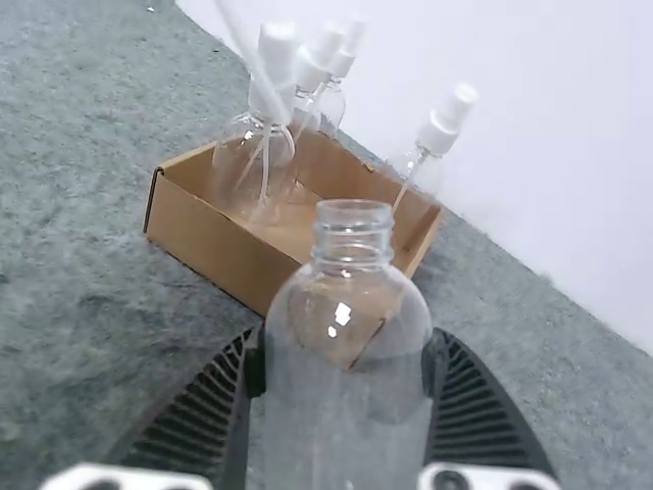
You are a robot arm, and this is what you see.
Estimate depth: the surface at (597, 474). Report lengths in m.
Roughly 0.280 m

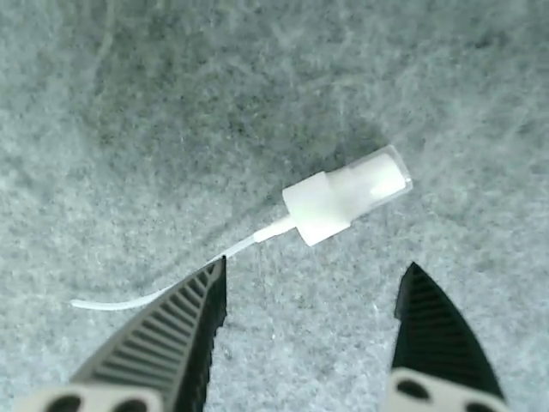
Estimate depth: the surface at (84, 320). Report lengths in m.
Roughly 0.188 m

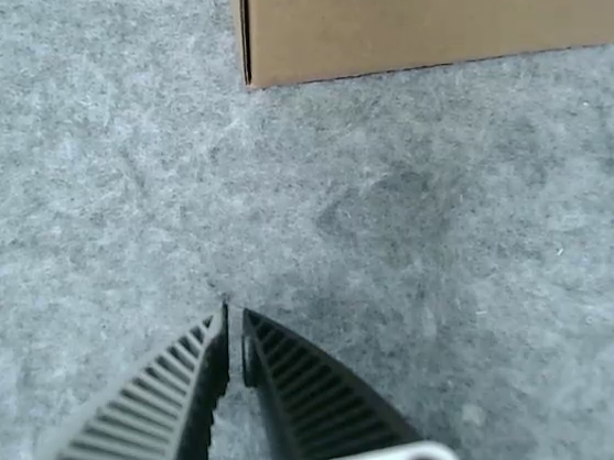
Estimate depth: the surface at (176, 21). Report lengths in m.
Roughly 0.172 m

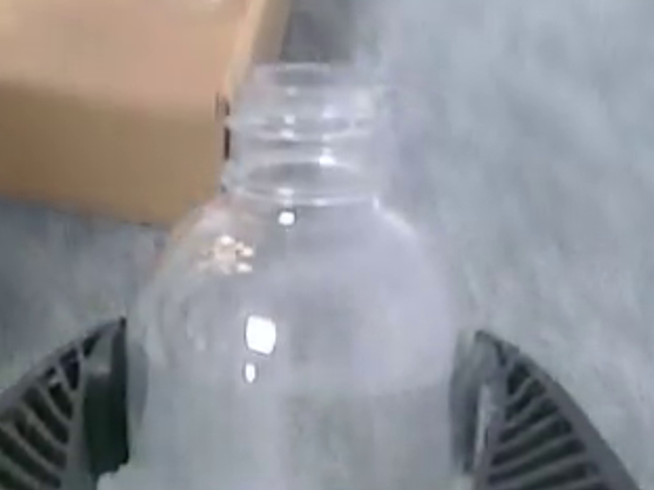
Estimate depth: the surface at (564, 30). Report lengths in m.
Roughly 0.320 m

